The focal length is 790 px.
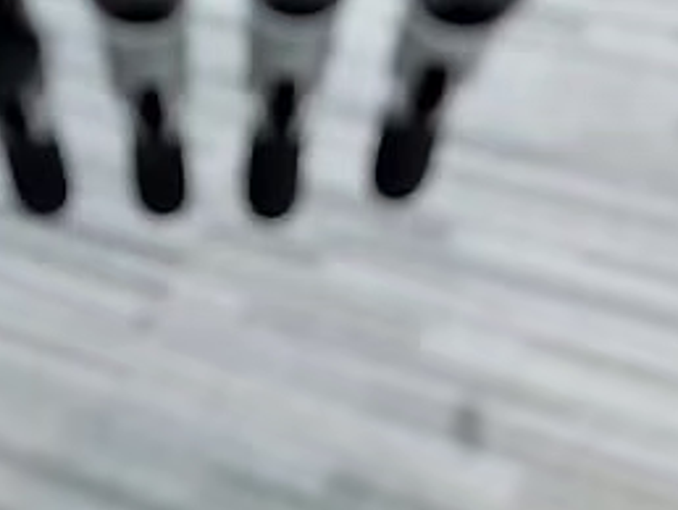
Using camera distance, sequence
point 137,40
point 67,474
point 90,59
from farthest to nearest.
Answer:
point 90,59, point 67,474, point 137,40

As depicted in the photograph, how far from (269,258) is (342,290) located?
2.51 inches

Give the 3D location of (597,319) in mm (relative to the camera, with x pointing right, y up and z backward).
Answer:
(185, -48, -605)

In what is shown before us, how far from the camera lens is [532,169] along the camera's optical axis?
0.677 meters

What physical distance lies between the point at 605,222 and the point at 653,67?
172 mm

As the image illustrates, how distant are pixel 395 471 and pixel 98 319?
0.249 metres

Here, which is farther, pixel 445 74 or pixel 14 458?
pixel 14 458

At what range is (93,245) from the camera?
62.9 cm

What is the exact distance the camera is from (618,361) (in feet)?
1.927

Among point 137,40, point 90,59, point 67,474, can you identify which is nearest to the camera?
point 137,40

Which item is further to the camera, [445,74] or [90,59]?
[90,59]

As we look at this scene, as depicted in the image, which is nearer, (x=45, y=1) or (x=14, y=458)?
(x=14, y=458)

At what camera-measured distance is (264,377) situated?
0.572 meters

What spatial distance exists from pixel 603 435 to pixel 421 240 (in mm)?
193

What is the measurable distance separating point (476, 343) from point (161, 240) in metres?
0.256

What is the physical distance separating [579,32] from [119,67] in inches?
27.73

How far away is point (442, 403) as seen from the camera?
565 millimetres

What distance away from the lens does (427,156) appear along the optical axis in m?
0.135

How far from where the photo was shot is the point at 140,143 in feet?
0.458

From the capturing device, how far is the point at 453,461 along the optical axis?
54.4 cm

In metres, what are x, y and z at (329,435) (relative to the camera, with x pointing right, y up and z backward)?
(-0.007, -0.125, -0.550)

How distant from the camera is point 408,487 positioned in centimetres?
53.2

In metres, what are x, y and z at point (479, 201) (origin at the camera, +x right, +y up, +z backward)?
(0.110, 0.042, -0.659)
